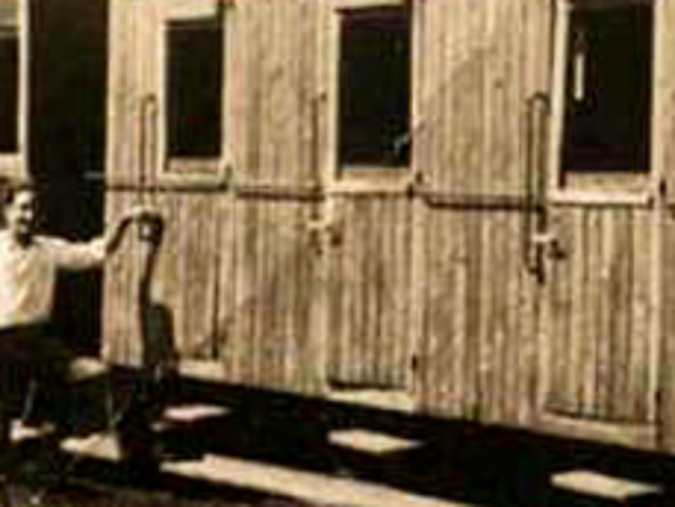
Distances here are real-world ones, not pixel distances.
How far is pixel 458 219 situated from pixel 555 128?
78 cm

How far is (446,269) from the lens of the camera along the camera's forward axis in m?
10.8

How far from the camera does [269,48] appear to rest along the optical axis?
39.3ft

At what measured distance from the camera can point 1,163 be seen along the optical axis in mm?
14113

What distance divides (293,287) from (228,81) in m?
1.36

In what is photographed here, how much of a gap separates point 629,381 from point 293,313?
244 centimetres

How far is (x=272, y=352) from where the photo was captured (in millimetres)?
11909

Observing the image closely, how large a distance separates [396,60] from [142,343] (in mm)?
2535

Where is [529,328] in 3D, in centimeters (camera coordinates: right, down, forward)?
(92, 36, 1038)

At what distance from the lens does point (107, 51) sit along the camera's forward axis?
45.4 ft

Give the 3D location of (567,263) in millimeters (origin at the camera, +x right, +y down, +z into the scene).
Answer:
(1086, 46, 10187)

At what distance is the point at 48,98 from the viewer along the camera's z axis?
13851 millimetres

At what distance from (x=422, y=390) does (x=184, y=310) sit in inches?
83.6

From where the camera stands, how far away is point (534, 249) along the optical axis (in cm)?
1034

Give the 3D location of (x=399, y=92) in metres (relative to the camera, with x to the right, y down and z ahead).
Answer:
(0.33, -0.86, 11.35)

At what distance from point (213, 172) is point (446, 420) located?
236 centimetres

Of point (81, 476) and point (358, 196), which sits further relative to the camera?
point (81, 476)

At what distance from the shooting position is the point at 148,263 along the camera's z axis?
40.7ft

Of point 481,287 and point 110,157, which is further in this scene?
point 110,157

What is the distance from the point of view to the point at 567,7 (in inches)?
404

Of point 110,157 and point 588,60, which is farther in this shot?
point 110,157
